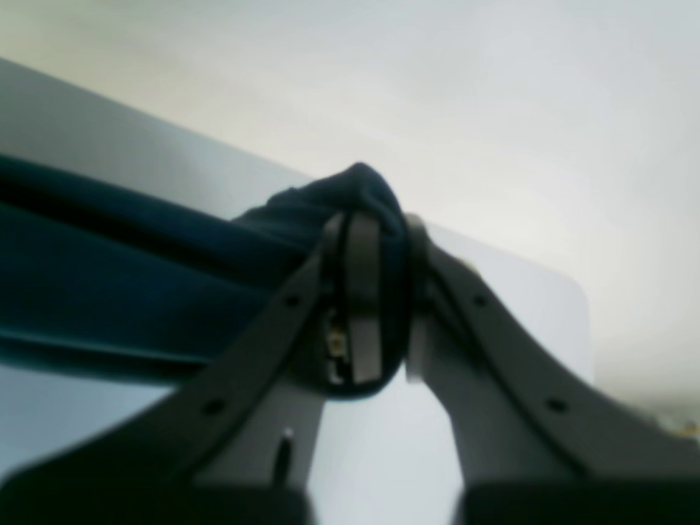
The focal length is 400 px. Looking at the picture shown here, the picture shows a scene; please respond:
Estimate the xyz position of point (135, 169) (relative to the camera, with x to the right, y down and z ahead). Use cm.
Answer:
(-25.5, -11.2, 50.6)

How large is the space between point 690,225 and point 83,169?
77.2 cm

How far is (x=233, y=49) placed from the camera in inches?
19.16

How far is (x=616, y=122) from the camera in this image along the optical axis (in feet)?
1.382

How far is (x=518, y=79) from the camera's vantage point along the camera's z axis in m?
0.415

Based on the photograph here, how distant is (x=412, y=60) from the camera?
43.2 cm

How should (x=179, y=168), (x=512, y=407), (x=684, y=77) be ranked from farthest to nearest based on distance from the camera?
(x=179, y=168) > (x=684, y=77) > (x=512, y=407)

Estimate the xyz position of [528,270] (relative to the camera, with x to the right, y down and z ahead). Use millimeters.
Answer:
(287, 13, 618)

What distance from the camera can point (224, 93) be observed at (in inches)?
20.97

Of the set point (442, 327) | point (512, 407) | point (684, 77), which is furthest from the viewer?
point (684, 77)

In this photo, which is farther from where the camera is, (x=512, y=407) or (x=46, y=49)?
(x=46, y=49)

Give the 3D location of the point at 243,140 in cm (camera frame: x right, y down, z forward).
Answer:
(-14.5, -16.8, 56.8)

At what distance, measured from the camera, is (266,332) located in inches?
3.05

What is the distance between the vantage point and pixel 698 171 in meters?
0.440

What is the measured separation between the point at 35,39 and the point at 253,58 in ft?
0.949

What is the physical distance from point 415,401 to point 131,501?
468mm

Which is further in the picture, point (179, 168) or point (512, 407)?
point (179, 168)

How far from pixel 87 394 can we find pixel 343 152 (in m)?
0.393

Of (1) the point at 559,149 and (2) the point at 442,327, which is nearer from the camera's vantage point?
(2) the point at 442,327

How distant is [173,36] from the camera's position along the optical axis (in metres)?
0.500

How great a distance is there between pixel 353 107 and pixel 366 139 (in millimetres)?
46

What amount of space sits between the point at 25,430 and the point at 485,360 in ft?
1.499

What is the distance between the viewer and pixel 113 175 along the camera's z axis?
0.494 meters
